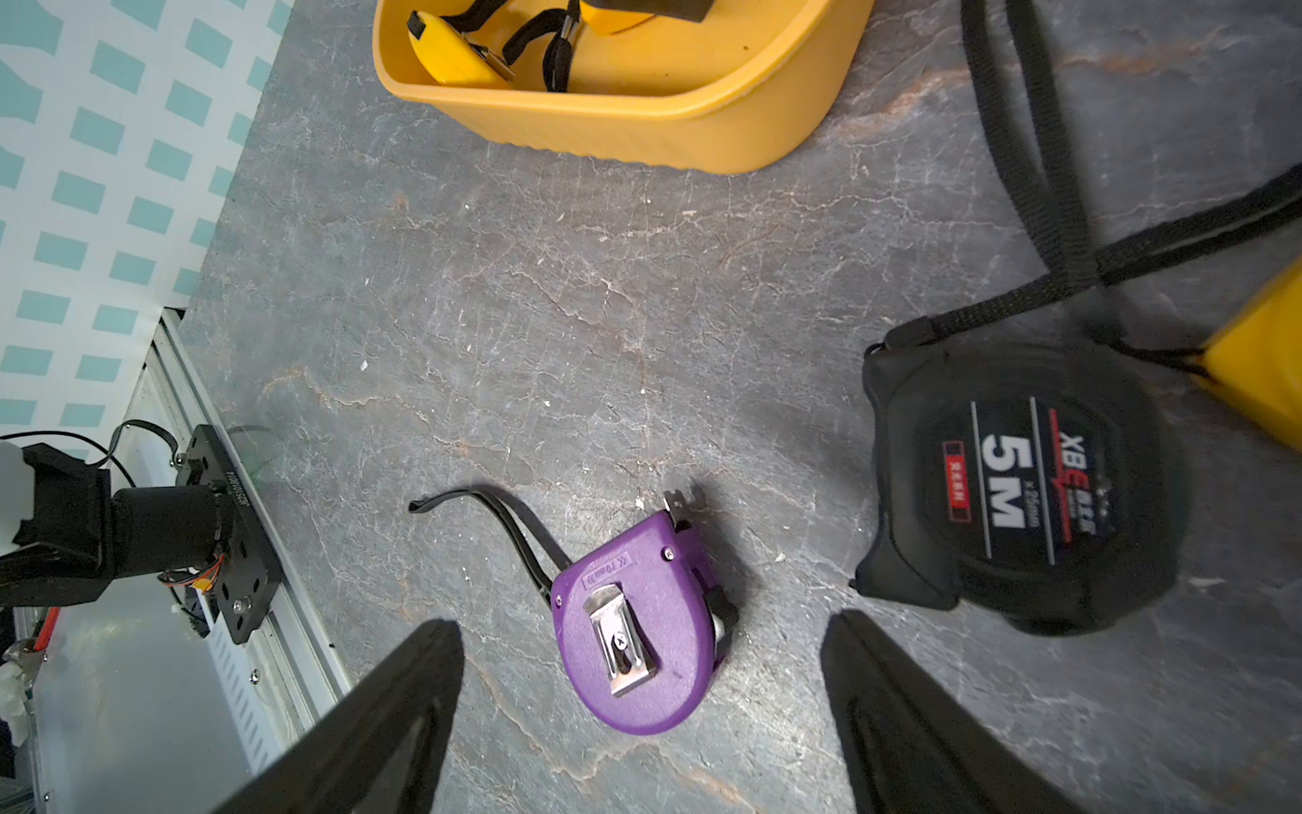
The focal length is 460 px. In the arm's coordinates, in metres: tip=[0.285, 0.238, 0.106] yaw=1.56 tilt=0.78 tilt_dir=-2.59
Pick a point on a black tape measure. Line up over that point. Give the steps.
Black tape measure: pixel (1028, 459)
Where the gripper would land: (759, 571)
Gap right in the picture: about 0.079 m
Gap up in the picture: about 0.039 m
Picture right, in the arm's axes = (cos(yaw), sin(yaw)) = (cos(1.56), sin(1.56)) = (0.011, 1.000)
Picture up, in the arm's axes = (-sin(yaw), cos(yaw)) = (-1.000, 0.011)
Move = gap right * picture right + gap up * picture up = 0.079 * (0.011, 1.000) + 0.039 * (-1.000, 0.011) = (-0.038, 0.079) m
Goal = tip + move = (0.285, 0.238) + (-0.038, 0.079) = (0.247, 0.317) m
Distance to move = sqrt((-0.038)^2 + 0.079^2) = 0.088 m
Already lined up (within 0.02 m)? 0.088 >= 0.02, so no
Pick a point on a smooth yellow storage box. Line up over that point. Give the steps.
Smooth yellow storage box: pixel (712, 94)
Where the gripper would land: (759, 571)
Gap right in the picture: about 0.007 m (measured in the arm's xy plane; from this camera angle, the point appears left of the landing spot)
Gap up in the picture: about 0.144 m
Picture right, in the arm's axes = (cos(yaw), sin(yaw)) = (cos(1.56), sin(1.56)) = (0.011, 1.000)
Picture up, in the arm's axes = (-sin(yaw), cos(yaw)) = (-1.000, 0.011)
Move = gap right * picture right + gap up * picture up = 0.007 * (0.011, 1.000) + 0.144 * (-1.000, 0.011) = (-0.144, 0.009) m
Goal = tip + move = (0.285, 0.238) + (-0.144, 0.009) = (0.141, 0.247) m
Distance to move = sqrt((-0.144)^2 + 0.009^2) = 0.144 m
Already lined up (within 0.02 m)? 0.144 >= 0.02, so no
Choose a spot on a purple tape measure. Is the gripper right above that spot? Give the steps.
Purple tape measure: pixel (644, 614)
Where the gripper would land: (759, 571)
Gap right in the picture: about -0.037 m
Gap up in the picture: about -0.013 m
Picture right, in the arm's axes = (cos(yaw), sin(yaw)) = (cos(1.56), sin(1.56)) = (0.011, 1.000)
Picture up, in the arm's axes = (-sin(yaw), cos(yaw)) = (-1.000, 0.011)
Move = gap right * picture right + gap up * picture up = -0.037 * (0.011, 1.000) + (-0.013) * (-1.000, 0.011) = (0.013, -0.037) m
Goal = tip + move = (0.285, 0.238) + (0.013, -0.037) = (0.298, 0.201) m
Distance to move = sqrt(0.013^2 + (-0.037)^2) = 0.039 m
Lined up (within 0.02 m)? 0.039 >= 0.02, so no
